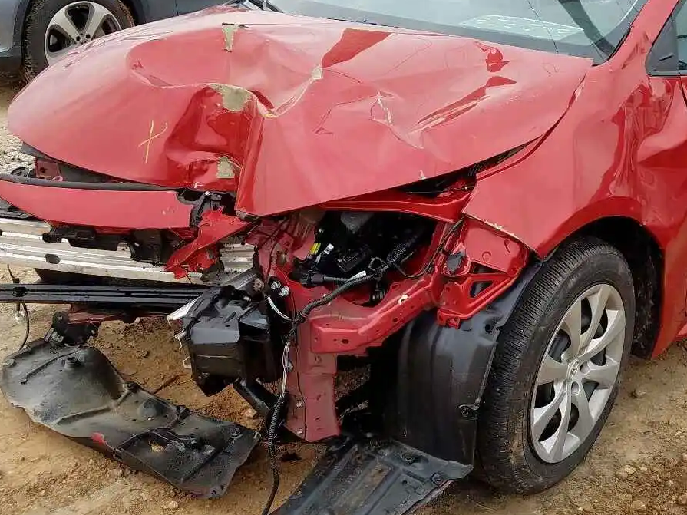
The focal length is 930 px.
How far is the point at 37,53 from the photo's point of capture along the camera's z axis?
6626 mm

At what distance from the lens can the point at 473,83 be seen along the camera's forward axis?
2.55 meters

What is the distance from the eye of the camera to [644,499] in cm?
280

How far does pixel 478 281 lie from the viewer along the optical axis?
94.2 inches

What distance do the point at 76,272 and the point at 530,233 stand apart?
1313mm

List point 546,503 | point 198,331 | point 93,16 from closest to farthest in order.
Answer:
point 198,331 → point 546,503 → point 93,16

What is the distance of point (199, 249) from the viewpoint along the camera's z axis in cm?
253

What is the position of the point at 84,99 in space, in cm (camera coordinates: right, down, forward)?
(-77, -48, 287)

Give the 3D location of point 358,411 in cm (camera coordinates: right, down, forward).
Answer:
(5, 43, 263)

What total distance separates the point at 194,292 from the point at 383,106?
72 cm

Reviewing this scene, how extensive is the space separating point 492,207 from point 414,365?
1.53 ft

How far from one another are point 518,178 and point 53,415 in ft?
5.57

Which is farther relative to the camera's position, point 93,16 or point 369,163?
point 93,16

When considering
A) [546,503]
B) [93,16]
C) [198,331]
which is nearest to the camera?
[198,331]

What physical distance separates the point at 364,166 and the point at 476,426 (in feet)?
2.46

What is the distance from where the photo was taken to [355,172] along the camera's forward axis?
235 centimetres

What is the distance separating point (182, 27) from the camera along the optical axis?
10.4ft

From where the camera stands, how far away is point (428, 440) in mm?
2512

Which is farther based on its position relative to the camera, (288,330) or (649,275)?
(649,275)

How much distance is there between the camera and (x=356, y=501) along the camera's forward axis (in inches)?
95.6

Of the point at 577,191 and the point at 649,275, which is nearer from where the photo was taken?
the point at 577,191

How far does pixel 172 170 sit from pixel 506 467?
1233 mm

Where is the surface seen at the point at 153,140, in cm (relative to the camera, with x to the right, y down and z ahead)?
(-52, -33, 265)
